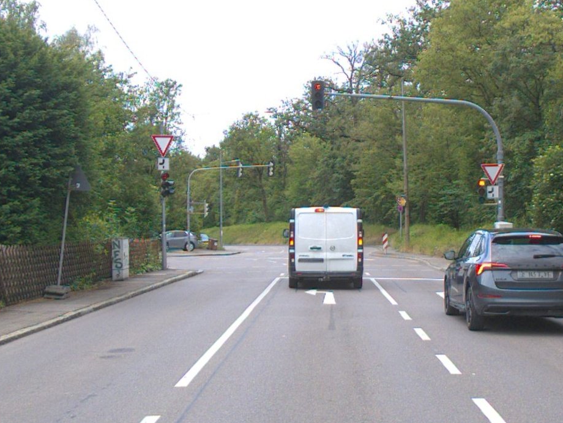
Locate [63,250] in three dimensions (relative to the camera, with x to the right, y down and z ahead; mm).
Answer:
(-4814, 829, 22203)

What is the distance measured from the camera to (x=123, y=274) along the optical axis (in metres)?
27.4

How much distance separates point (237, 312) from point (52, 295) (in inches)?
182

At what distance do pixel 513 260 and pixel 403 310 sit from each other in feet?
17.3

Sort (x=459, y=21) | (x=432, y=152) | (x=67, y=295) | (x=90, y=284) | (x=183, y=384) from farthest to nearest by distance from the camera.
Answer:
(x=432, y=152)
(x=459, y=21)
(x=90, y=284)
(x=67, y=295)
(x=183, y=384)

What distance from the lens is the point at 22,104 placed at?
65.2ft

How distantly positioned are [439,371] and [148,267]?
73.1ft

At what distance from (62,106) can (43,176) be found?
1.56 metres

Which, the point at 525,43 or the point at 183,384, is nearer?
the point at 183,384

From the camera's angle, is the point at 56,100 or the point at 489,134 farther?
the point at 489,134

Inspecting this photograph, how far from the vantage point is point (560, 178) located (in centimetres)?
3770

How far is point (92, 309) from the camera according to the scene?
760 inches

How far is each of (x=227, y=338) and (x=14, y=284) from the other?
6.39 meters

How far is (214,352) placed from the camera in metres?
12.2

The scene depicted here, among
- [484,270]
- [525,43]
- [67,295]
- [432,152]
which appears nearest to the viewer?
[484,270]

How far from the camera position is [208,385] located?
380 inches

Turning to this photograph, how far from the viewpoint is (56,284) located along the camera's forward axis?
21617 mm

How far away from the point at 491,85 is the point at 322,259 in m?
28.6

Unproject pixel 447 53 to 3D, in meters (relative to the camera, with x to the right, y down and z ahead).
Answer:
(8.43, -7.63, 49.81)

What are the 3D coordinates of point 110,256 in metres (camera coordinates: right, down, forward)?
(-4.30, 1.08, 25.27)

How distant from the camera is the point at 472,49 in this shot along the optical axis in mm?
50272

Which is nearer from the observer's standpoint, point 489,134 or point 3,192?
point 3,192

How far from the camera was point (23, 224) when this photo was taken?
19416mm
